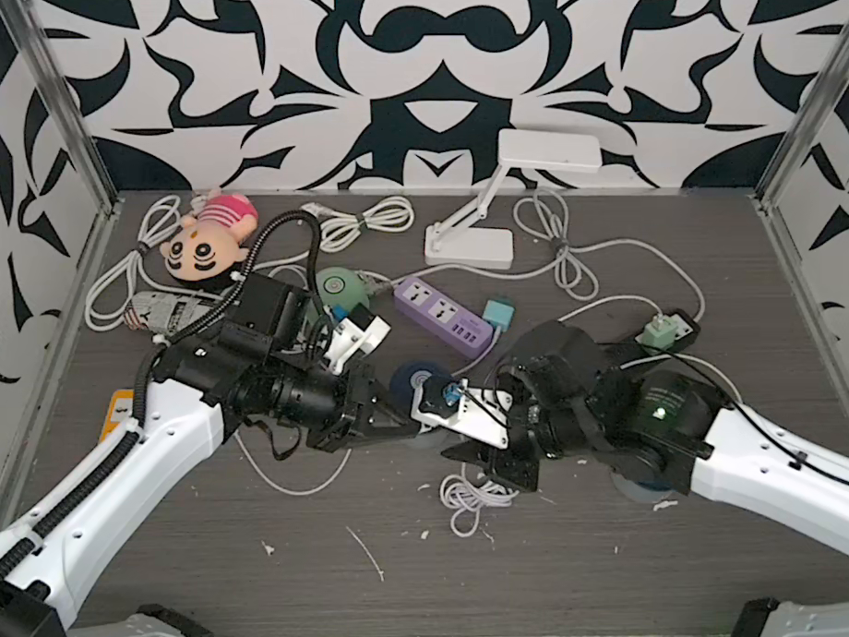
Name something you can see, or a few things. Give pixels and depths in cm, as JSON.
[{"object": "cartoon head toy", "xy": [216, 229], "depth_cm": 106.8}]
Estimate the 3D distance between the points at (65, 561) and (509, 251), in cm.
80.8
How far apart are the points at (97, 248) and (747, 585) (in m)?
1.088
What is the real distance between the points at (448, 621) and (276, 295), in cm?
44.8
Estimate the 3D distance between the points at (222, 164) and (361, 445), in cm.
69.4
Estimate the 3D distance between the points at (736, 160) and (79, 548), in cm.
115.4
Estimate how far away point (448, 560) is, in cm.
83.9
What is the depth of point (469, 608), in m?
0.811
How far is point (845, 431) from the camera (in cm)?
95.9
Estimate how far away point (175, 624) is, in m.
0.661
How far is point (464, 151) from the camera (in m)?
1.195
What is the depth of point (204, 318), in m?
0.634
